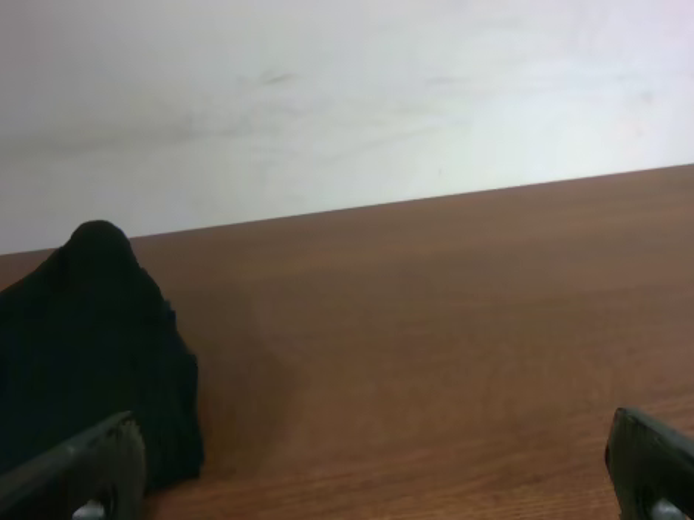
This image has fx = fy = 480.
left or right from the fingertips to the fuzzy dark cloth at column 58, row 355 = Left
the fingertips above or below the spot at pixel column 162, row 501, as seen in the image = Above
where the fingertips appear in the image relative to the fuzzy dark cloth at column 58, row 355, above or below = Below
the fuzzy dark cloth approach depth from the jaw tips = 0.168 m
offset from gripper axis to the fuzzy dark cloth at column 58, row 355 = Left: 0.198 m; down: 0.106 m
